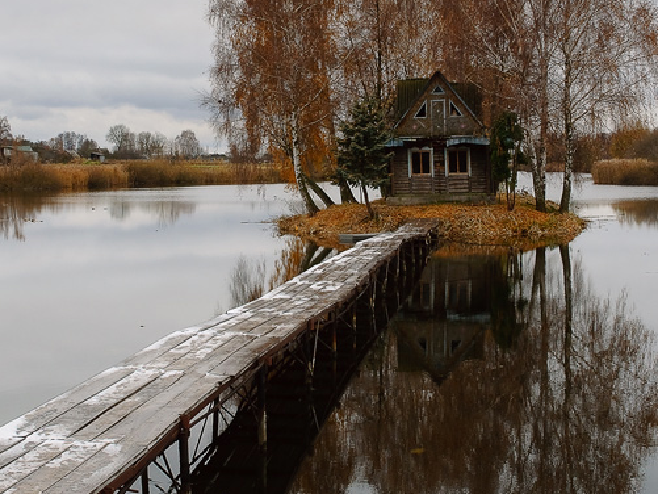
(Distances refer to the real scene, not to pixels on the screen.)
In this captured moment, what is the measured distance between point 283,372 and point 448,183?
62.3 ft

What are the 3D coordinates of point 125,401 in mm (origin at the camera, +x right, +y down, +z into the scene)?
(-1683, 1270, 5946)

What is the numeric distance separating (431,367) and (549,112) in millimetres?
16979

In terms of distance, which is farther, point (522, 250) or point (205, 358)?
point (522, 250)

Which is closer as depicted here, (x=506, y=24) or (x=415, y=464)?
(x=415, y=464)

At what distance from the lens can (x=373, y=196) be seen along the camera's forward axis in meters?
44.3

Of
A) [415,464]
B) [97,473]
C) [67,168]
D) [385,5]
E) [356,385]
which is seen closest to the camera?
[97,473]

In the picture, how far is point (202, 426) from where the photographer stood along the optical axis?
25.0 feet

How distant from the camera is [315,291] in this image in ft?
37.0

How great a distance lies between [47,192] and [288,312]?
52.8m

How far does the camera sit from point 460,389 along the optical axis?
29.1 feet

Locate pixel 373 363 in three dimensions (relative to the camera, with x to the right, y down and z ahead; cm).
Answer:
(61, 163, 1044)

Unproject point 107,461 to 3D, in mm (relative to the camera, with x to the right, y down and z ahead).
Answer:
(-1443, 1389, 4694)

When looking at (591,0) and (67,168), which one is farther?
(67,168)

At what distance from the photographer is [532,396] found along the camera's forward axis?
8.58m

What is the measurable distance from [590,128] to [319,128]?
9.63 meters

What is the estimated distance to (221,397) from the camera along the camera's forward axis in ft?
23.8

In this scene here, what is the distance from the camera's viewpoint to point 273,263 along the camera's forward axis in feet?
61.5

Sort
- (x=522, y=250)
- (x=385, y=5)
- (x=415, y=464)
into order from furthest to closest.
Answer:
1. (x=385, y=5)
2. (x=522, y=250)
3. (x=415, y=464)

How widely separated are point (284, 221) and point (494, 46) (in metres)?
10.7

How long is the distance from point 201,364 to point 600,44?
68.3 feet

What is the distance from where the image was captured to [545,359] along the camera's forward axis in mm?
10127

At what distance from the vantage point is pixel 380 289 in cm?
1570
